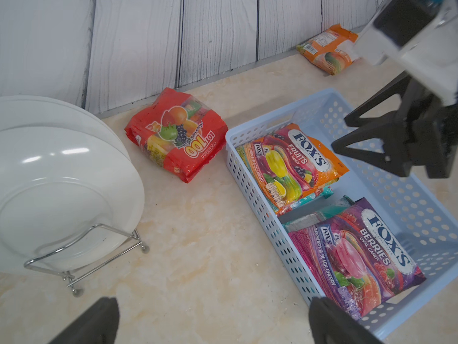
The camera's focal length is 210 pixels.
Q: If the robot picked up the basket at [435, 239], would it need to carry it left or right to reach the red candy bag at [177, 130]?
A: left
Q: Considering only the image's vertical axis, to reach the basket at [435, 239], which way does the red candy bag at [177, 130] need to move?
A: down
